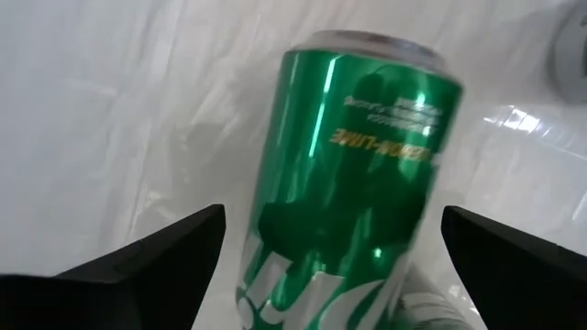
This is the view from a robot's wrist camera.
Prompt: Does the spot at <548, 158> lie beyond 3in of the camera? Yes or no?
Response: yes

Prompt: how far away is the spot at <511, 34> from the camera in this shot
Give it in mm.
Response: about 146mm

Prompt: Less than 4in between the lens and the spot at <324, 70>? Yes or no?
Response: yes

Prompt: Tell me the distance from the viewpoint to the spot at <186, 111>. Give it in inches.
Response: about 5.3in

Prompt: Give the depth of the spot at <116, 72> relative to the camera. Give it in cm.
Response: about 12.7cm

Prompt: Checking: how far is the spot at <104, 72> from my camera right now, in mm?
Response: about 127mm

